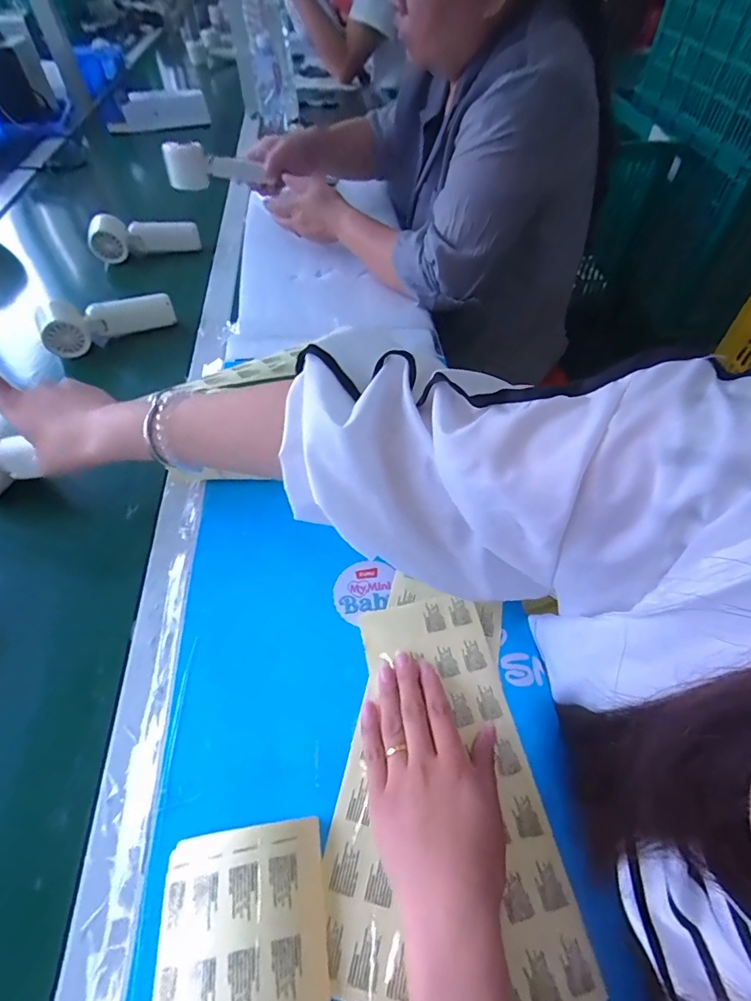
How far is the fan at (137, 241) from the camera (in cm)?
78.4
